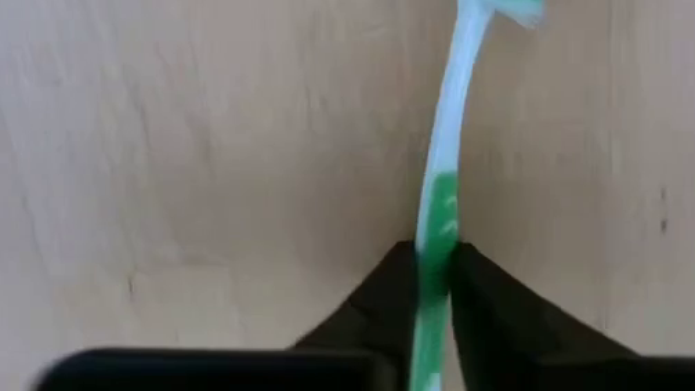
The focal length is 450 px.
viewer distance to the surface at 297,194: 9.8 cm
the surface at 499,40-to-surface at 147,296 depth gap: 2.3 cm
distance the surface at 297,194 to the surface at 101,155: 4.3 cm
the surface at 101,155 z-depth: 10.0 cm
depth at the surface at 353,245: 10.0 cm
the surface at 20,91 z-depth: 9.8 cm
